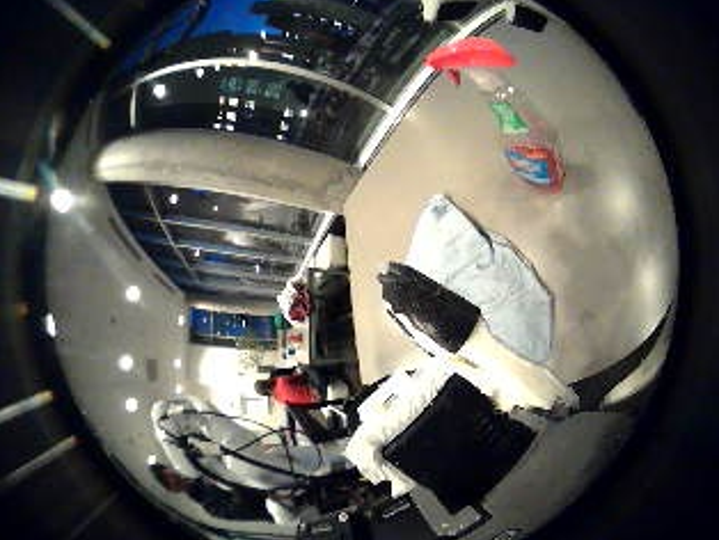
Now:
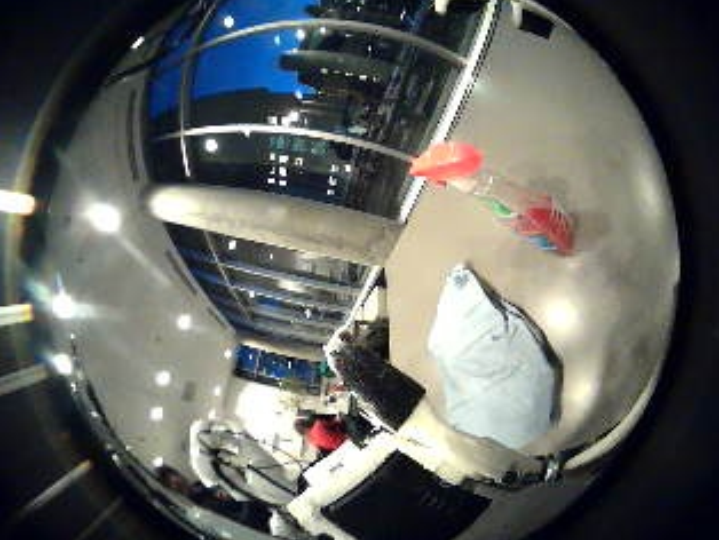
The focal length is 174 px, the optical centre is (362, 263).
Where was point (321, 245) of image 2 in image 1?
[273, 188]
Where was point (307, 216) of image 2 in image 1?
[260, 156]
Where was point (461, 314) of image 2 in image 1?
[442, 243]
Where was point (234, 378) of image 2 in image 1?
[192, 346]
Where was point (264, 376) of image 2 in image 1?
[220, 338]
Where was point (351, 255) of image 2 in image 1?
[305, 199]
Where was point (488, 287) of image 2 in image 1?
[470, 217]
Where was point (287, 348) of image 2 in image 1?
[239, 306]
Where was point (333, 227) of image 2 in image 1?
[287, 168]
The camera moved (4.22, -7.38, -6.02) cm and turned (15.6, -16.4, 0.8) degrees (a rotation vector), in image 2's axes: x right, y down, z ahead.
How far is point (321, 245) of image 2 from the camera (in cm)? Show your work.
Match in image 1: (273, 188)
Lens distortion: too large to triangulate
Depth ≈ 185.6 cm
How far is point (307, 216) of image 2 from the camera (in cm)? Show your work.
Match in image 1: (260, 156)
Lens distortion: too large to triangulate
Depth ≈ 171.2 cm
